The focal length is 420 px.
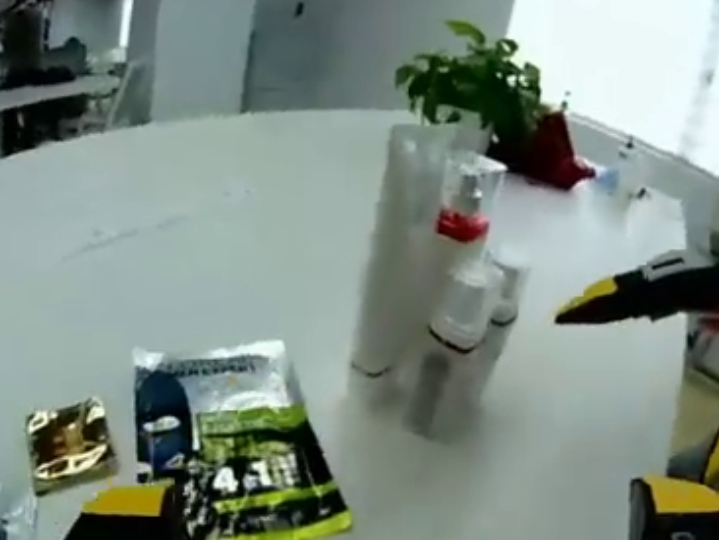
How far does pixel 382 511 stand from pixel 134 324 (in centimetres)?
24.7

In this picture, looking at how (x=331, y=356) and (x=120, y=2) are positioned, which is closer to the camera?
(x=331, y=356)

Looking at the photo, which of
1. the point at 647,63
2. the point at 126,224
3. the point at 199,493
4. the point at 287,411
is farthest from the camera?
the point at 647,63

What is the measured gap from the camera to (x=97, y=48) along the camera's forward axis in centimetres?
383.7

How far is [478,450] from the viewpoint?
25.6 cm

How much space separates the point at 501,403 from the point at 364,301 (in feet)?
0.48

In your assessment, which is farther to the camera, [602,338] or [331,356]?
[602,338]

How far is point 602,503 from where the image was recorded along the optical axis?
218 millimetres

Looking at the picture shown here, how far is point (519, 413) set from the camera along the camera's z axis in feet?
0.95

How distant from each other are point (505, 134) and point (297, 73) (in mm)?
2803

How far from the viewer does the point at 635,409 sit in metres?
0.30

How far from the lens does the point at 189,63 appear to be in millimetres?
2456

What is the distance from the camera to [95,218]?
46.4 centimetres

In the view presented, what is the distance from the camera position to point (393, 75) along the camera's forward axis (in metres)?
2.75

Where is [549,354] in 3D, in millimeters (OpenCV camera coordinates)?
(179, 79, 360)

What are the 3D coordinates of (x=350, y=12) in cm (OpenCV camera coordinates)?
(-11.7, -198.0, 277.3)

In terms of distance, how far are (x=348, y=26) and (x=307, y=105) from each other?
0.77m

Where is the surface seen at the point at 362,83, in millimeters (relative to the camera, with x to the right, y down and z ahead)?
(-4, -1407, 2926)

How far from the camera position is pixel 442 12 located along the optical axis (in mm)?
2359

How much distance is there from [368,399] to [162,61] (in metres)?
2.84

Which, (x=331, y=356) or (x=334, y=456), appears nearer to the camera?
(x=334, y=456)

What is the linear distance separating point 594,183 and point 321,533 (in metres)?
1.24

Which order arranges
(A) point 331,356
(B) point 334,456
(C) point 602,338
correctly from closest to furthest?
(B) point 334,456 → (A) point 331,356 → (C) point 602,338
